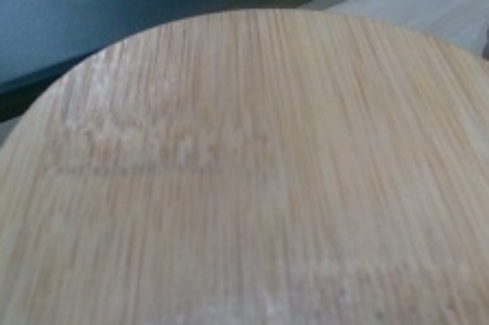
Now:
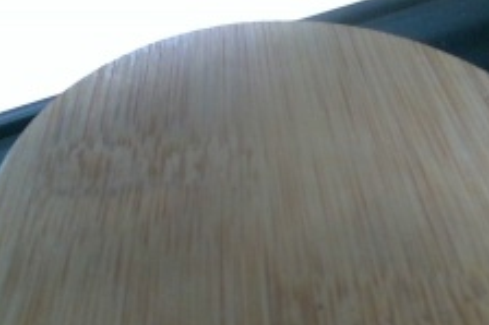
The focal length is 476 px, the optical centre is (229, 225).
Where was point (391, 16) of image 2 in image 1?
out of view
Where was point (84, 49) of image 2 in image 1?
out of view
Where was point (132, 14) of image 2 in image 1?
out of view
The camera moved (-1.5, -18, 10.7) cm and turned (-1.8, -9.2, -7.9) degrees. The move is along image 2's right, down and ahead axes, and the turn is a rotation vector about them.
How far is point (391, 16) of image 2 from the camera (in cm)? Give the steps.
Match in image 1: out of view, so can't triangulate
Depth by eye ≈ 22.7 cm
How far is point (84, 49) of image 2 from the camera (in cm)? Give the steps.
Match in image 1: out of view, so can't triangulate
Depth by eye ≈ 22.8 cm
